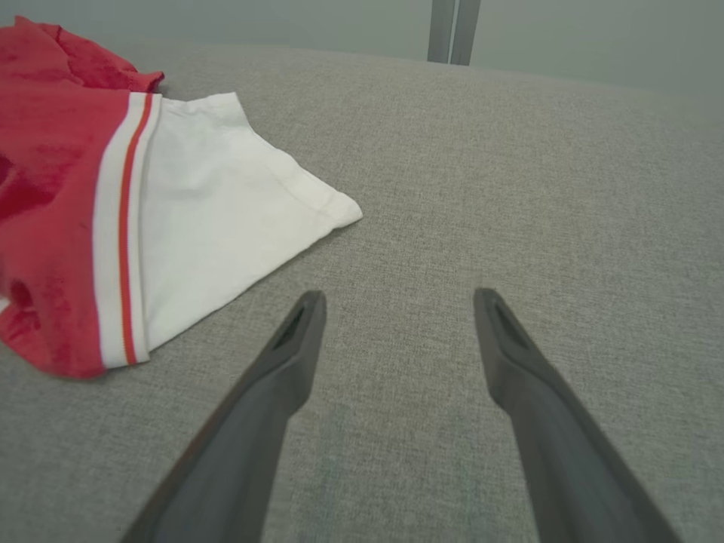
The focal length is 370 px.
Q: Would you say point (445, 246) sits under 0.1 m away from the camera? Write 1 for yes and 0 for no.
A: 0
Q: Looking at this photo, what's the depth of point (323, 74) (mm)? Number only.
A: 336
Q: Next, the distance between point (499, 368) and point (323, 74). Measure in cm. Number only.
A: 33.1
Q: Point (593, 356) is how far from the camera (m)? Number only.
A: 0.160
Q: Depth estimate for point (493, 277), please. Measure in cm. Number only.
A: 18.5
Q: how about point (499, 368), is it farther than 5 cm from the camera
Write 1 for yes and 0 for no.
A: 1
